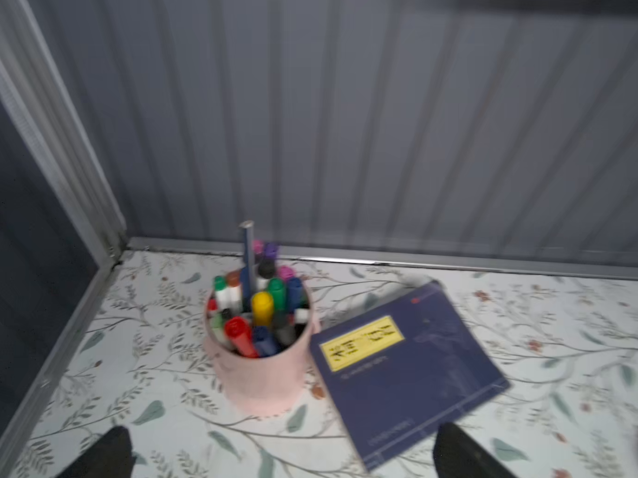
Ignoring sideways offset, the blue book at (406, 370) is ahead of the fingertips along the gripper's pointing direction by 7.2 inches.
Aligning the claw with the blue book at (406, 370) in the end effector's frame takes 5.2 inches to the right and 6.1 inches down.
